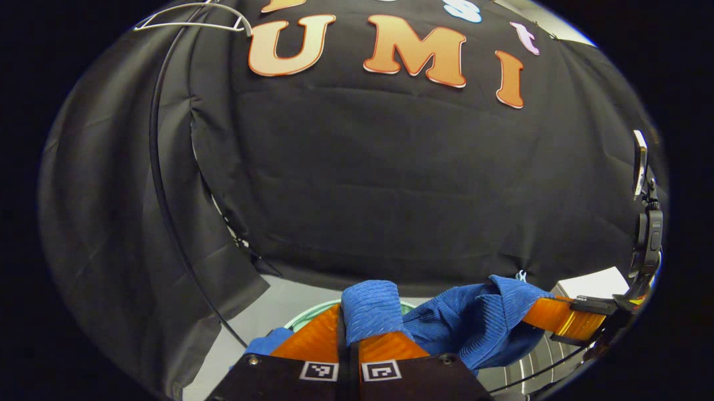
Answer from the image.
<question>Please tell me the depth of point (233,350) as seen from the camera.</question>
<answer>Its depth is about 55.7 centimetres.</answer>
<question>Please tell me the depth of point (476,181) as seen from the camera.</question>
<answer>Its depth is about 66.9 centimetres.</answer>
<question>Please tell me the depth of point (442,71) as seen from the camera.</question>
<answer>Its depth is about 51.9 centimetres.</answer>
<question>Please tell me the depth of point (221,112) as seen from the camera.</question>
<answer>Its depth is about 62.2 centimetres.</answer>
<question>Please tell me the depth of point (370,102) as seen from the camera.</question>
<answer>Its depth is about 61.0 centimetres.</answer>
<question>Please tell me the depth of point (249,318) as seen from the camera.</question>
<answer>Its depth is about 74.2 centimetres.</answer>
